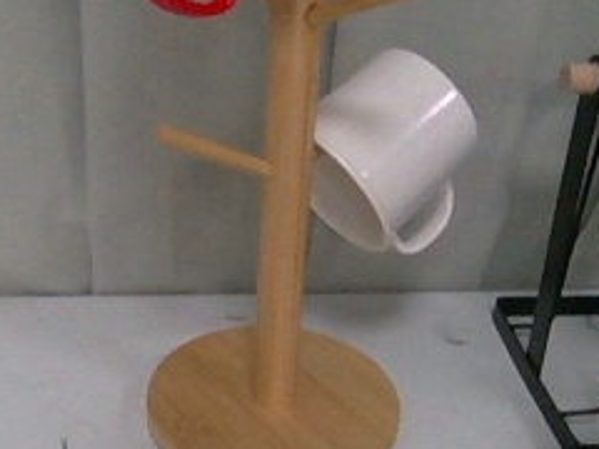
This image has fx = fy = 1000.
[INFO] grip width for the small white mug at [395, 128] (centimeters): 6.7
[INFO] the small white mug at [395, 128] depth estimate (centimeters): 42.3
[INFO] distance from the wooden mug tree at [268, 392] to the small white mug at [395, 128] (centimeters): 14.1
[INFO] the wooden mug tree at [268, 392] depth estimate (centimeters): 48.2
